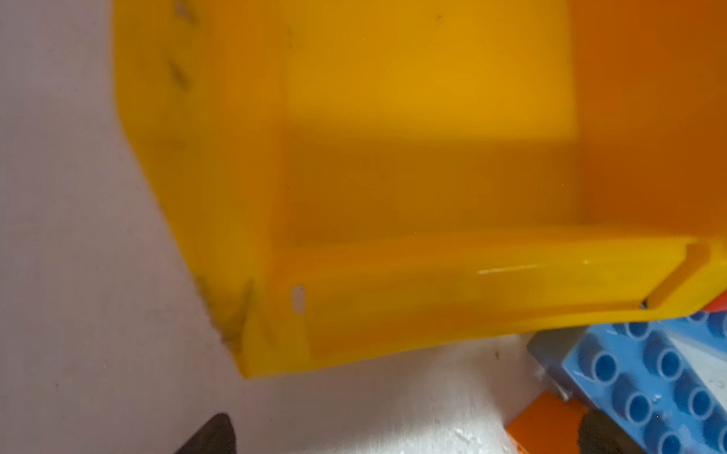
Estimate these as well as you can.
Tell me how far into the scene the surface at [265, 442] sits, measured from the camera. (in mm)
117
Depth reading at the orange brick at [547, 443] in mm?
113
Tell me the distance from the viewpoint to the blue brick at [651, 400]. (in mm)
113
